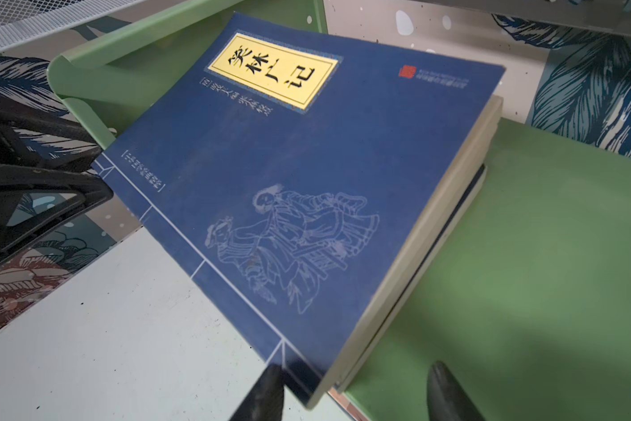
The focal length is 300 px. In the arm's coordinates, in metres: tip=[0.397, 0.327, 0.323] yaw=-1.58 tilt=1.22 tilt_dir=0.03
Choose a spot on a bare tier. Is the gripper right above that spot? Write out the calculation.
Bare tier: pixel (579, 288)
Spot straight below the gripper: (362, 402)
Gap right in the picture ~ 0.101 m
Gap up in the picture ~ 0.040 m
Picture right, in the arm's axes = (cos(yaw), sin(yaw)) = (cos(-1.58), sin(-1.58)) = (-0.009, -1.000)
Picture up, in the arm's axes = (-sin(yaw), cos(yaw)) = (1.000, -0.009)
Move = gap right * picture right + gap up * picture up = 0.101 * (-0.009, -1.000) + 0.040 * (1.000, -0.009) = (0.039, -0.101) m
Goal = tip + move = (0.397, 0.327) + (0.039, -0.101) = (0.436, 0.226) m
Length of the move = sqrt(0.039**2 + (-0.101)**2) = 0.108 m
Lined up (within 0.02 m)? 0.108 >= 0.02, so no
